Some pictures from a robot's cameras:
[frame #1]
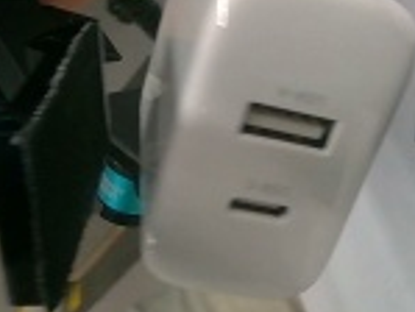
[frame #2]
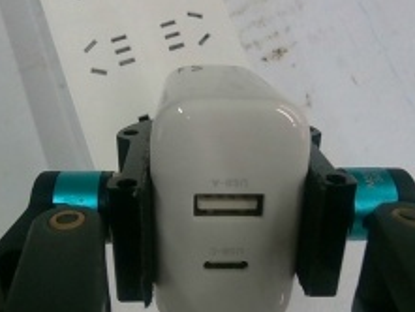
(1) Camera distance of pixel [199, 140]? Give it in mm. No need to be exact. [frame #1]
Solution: I'd estimate 106 mm.
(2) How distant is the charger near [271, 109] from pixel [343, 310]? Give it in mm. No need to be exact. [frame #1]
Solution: Just about 128 mm.
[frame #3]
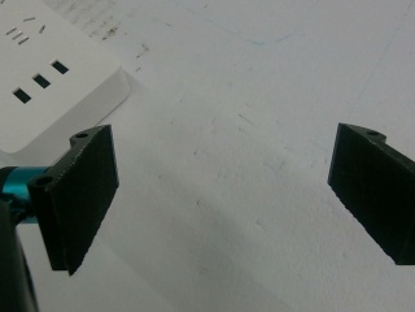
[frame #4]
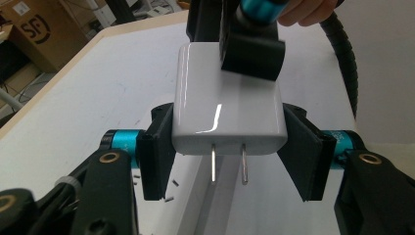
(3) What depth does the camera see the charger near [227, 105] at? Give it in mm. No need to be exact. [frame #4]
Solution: 92 mm from the camera.
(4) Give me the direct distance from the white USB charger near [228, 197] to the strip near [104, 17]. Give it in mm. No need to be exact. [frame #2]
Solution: The distance is about 146 mm.
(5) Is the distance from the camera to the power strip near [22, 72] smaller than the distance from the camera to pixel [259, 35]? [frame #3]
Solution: yes
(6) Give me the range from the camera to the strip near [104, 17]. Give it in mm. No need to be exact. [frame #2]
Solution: I'd say 200 mm.
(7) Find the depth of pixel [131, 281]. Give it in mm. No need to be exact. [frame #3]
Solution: Somewhere near 151 mm.
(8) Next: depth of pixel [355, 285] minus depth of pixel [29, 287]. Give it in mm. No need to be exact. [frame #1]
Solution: By about 128 mm.
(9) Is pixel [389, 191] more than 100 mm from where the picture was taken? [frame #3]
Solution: no
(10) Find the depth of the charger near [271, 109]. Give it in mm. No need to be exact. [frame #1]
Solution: The depth is 104 mm.
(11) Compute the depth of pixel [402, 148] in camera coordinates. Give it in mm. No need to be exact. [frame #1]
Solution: Estimated at 211 mm.
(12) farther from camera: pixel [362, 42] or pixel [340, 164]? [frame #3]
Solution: Looks like pixel [362, 42].
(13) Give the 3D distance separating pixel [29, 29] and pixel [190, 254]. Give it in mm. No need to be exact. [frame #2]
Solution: About 188 mm, straight-line.
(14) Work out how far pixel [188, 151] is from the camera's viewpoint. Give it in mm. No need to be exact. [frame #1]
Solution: Close to 107 mm.
